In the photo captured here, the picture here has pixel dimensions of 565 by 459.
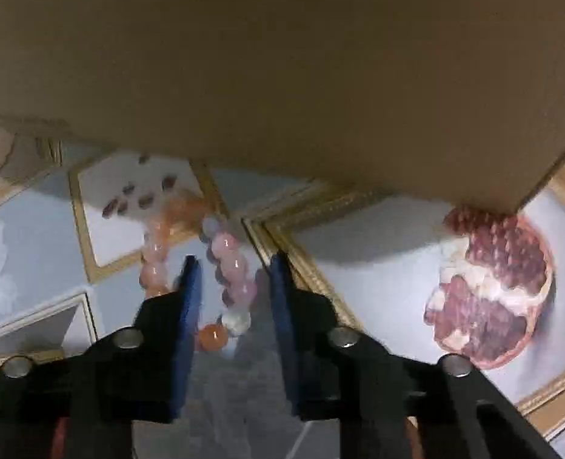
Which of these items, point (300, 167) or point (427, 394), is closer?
point (427, 394)

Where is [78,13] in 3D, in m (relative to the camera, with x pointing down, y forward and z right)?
(-0.058, 0.078, -0.055)

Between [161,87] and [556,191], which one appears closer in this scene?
[161,87]

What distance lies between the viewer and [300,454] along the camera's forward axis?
11.7cm

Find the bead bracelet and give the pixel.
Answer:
(228,264)

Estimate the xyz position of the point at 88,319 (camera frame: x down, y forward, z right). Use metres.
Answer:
(0.043, 0.147, -0.084)

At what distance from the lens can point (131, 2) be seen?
0.072 metres

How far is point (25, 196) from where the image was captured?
0.590ft

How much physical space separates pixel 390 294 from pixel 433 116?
0.068 m

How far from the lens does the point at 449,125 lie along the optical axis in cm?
9.4

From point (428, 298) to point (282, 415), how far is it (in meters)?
0.067

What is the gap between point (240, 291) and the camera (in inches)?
5.62

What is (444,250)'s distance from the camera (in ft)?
0.446

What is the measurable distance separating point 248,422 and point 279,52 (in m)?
0.121

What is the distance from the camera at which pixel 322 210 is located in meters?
0.150

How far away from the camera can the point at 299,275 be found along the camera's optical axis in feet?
0.467

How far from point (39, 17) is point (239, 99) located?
0.227 feet

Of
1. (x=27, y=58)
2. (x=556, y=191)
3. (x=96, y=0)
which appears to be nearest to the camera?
(x=96, y=0)
